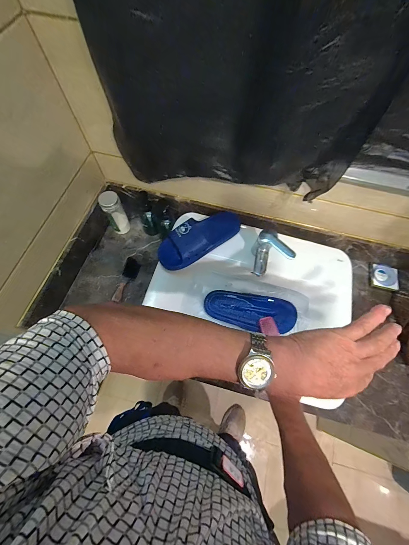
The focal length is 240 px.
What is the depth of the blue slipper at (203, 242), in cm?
69.8
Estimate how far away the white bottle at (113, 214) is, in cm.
76.3
